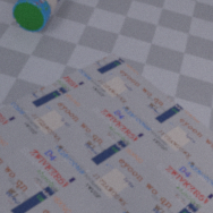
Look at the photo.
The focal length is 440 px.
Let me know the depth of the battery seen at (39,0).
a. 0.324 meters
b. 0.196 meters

a

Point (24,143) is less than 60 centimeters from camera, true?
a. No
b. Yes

b

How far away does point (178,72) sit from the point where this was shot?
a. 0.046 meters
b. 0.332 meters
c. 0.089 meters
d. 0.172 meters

b

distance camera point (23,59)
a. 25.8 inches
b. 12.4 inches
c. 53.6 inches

b

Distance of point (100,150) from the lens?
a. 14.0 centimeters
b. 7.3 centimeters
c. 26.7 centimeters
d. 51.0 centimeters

c

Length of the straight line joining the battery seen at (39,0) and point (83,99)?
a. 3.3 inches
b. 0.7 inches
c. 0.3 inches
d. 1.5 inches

a

